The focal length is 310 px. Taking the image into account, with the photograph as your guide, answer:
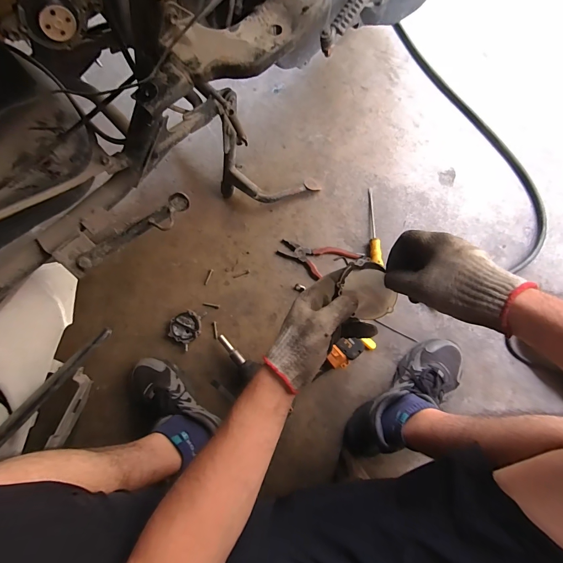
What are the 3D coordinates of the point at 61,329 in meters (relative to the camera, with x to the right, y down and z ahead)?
(-0.464, 0.102, 0.662)

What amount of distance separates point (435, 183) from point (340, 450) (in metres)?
0.66

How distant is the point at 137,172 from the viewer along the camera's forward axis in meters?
0.53

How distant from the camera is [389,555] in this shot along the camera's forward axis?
0.34 m

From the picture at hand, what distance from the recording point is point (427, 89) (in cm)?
83.9

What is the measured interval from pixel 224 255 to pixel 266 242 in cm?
10.3

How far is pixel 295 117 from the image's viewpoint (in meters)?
0.83

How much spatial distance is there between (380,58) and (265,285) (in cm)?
72.1

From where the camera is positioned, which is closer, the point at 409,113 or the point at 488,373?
the point at 488,373

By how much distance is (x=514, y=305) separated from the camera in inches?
9.98

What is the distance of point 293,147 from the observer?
804 mm

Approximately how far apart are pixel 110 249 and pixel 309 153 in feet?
1.71

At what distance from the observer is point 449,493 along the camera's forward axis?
12.94 inches

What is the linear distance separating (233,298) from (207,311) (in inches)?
2.57

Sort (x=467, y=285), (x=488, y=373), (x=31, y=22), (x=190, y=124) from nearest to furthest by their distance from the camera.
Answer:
(x=467, y=285) → (x=31, y=22) → (x=190, y=124) → (x=488, y=373)

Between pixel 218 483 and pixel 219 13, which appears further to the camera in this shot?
pixel 219 13

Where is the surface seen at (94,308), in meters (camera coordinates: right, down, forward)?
(-0.424, 0.062, 0.712)

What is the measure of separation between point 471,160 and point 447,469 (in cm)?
73.9

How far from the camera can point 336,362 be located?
2.021 ft

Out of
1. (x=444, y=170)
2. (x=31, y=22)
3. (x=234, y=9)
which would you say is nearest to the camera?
(x=31, y=22)

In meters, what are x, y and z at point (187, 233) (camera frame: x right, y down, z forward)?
(-0.227, -0.117, 0.761)

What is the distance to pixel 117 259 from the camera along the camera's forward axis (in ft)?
2.44

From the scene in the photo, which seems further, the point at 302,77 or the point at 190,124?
the point at 302,77
